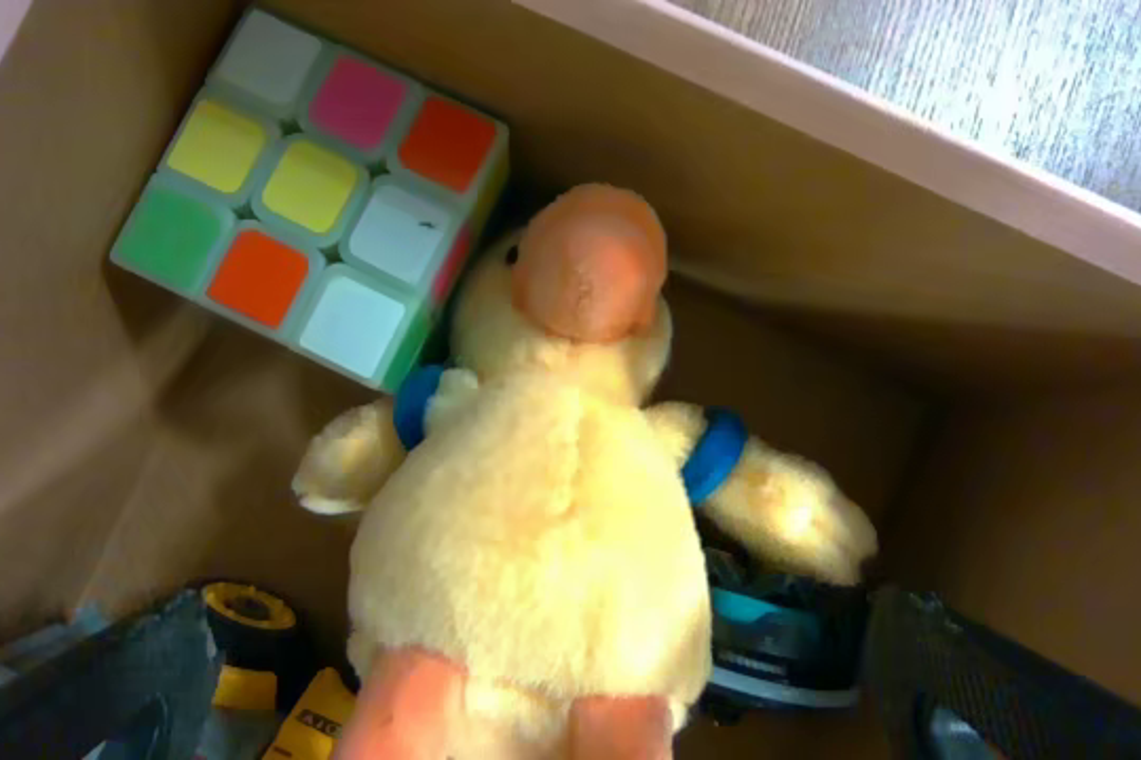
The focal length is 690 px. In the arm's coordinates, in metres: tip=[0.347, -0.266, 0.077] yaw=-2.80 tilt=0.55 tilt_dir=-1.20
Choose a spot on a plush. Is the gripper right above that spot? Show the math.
Plush: pixel (529, 592)
Going straight down, the gripper lands at: (543, 618)
Gap right in the picture ≈ -0.002 m
Gap up in the picture ≈ 0.003 m
Picture right, in the arm's axes = (cos(yaw), sin(yaw)) = (cos(-2.80), sin(-2.80)) = (-0.942, -0.335)
Picture up, in the arm's axes = (-sin(yaw), cos(yaw)) = (0.335, -0.942)
Move = gap right · picture right + gap up · picture up = -0.002 · (-0.942, -0.335) + 0.003 · (0.335, -0.942) = (0.003, -0.002) m
Target = tip + move = (0.347, -0.266) + (0.003, -0.002) = (0.350, -0.268) m
Distance to move = √(0.003² + (-0.002)²) = 0.004 m
Lined up (within 0.02 m)? 0.004 < 0.02, so yes
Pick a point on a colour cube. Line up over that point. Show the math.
Colour cube: pixel (322, 191)
Going straight down, the gripper lands at: (543, 618)
Gap right in the picture ≈ -0.043 m
Gap up in the picture ≈ 0.072 m
Picture right, in the arm's axes = (cos(yaw), sin(yaw)) = (cos(-2.80), sin(-2.80)) = (-0.942, -0.335)
Picture up, in the arm's axes = (-sin(yaw), cos(yaw)) = (0.335, -0.942)
Move = gap right · picture right + gap up · picture up = -0.043 · (-0.942, -0.335) + 0.072 · (0.335, -0.942) = (0.065, -0.053) m
Target = tip + move = (0.347, -0.266) + (0.065, -0.053) = (0.412, -0.319) m
Distance to move = √(0.065² + (-0.053)²) = 0.084 m
Lined up before the move (within 0.02 m)? 0.084 ≥ 0.02, so no
